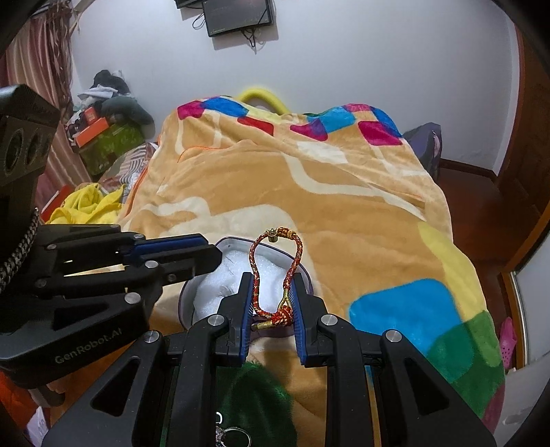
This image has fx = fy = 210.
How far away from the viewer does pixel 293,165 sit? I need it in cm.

Roughly 28.3 centimeters.

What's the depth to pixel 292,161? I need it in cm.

Pixel 292,161 sits about 29.0 centimeters away.

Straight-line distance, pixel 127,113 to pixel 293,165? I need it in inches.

~65.0 inches

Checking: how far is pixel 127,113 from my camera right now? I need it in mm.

I'd say 1194 millimeters.

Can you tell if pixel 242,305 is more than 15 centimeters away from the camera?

No

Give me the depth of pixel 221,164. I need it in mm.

I'd say 293 millimeters.

